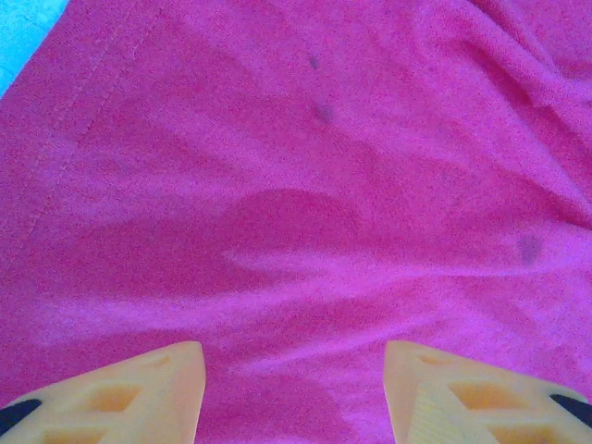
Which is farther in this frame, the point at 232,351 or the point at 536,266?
the point at 536,266

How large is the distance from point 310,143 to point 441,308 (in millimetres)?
100

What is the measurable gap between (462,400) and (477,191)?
117 mm

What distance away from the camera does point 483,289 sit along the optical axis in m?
0.175

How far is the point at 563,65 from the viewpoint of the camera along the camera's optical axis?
0.166 metres

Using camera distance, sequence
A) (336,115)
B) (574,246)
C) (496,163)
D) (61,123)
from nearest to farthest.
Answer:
(61,123) < (336,115) < (496,163) < (574,246)

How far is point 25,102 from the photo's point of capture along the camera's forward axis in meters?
0.103

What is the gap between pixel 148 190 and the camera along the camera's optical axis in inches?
4.67

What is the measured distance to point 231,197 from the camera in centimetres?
12.8

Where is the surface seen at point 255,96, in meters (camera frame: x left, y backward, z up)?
(0.012, -0.124, 0.043)

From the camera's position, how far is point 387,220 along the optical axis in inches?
5.91

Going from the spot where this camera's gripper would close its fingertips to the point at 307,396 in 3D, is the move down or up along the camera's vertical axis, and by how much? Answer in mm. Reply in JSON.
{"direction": "down", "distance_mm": 38}

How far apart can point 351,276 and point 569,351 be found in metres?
0.156

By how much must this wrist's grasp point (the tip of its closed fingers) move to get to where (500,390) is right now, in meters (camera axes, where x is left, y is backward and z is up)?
(-0.039, 0.025, 0.004)

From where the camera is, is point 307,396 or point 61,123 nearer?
point 61,123

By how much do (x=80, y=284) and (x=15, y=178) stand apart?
0.121ft

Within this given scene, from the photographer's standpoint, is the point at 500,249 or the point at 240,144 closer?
the point at 240,144

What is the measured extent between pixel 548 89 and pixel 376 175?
0.316 feet

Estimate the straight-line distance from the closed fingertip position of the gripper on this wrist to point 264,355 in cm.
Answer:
5.3

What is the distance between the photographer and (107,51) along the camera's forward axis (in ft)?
0.353

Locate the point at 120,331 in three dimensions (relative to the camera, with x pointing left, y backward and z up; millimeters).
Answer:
(58, -124, -37)

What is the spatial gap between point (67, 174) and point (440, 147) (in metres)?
0.139

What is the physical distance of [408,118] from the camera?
14.5 centimetres

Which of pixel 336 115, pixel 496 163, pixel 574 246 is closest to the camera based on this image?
pixel 336 115

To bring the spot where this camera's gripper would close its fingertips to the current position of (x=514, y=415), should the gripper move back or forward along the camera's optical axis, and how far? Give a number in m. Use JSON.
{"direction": "back", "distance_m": 0.035}

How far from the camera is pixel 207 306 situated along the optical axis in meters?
0.132

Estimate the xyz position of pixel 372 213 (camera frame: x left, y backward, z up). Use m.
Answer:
(-0.033, -0.147, 0.004)
